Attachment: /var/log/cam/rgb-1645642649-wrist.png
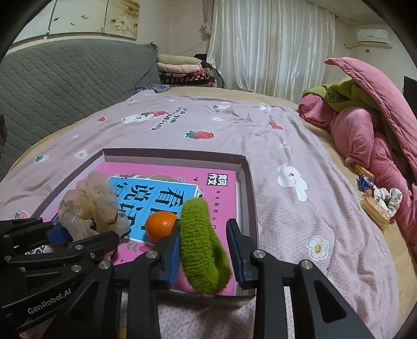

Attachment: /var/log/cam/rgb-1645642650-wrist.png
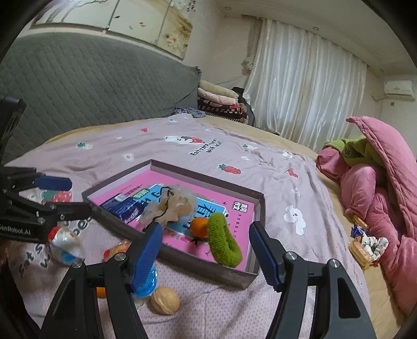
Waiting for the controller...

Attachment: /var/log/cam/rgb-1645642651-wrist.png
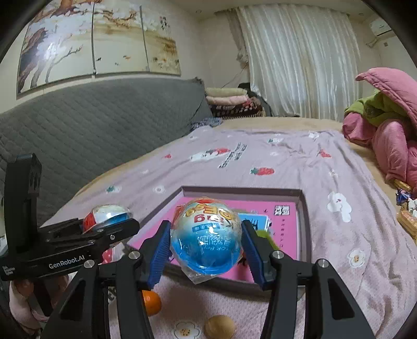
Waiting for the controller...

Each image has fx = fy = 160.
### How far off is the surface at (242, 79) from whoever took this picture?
90.1 in

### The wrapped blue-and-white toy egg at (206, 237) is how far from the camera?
3.5 in

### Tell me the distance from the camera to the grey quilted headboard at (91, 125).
25.6 in

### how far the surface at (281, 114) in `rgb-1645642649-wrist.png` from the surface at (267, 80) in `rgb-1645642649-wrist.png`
82.9 in

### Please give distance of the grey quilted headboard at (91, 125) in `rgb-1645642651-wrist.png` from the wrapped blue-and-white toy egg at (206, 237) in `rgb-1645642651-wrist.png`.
35.3 in

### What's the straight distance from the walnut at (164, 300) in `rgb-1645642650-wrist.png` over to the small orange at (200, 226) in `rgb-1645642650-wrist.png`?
4.7 in

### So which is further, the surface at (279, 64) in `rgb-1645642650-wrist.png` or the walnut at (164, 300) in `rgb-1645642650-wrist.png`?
the surface at (279, 64) in `rgb-1645642650-wrist.png`

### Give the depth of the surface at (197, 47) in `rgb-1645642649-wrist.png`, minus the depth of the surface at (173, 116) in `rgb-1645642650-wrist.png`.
36.4 in

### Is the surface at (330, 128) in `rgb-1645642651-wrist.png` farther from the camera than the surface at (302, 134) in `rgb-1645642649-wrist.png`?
yes

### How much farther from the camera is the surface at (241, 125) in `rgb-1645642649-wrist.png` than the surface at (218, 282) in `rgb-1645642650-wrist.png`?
12.3 in

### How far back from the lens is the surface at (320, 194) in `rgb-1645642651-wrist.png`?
12.3 in

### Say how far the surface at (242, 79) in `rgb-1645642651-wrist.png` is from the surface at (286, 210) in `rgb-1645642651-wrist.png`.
108.0 in

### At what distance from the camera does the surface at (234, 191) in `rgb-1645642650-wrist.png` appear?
14.7 in

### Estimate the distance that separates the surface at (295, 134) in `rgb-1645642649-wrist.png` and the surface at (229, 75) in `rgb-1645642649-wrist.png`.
90.2 in

